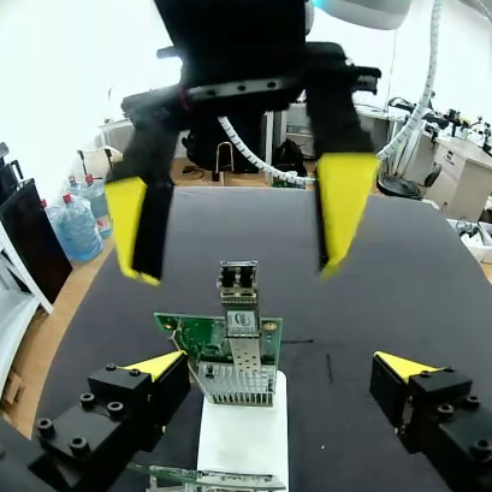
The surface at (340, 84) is 250mm above the table.
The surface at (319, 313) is 0mm above the table.
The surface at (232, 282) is 172mm above the table.
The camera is 252mm above the table.
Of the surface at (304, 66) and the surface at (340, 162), the surface at (340, 162) is lower.
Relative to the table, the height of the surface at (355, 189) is 210mm.
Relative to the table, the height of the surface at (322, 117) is 234mm.
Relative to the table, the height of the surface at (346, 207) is 204mm.
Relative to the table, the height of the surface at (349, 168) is 217mm.
